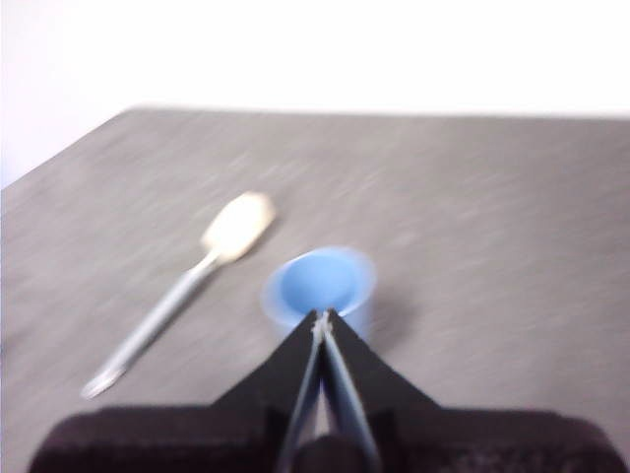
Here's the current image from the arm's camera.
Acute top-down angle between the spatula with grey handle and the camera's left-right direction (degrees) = 52°
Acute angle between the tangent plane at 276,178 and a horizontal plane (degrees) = 0°
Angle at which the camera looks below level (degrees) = 40°
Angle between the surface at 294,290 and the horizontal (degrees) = 76°
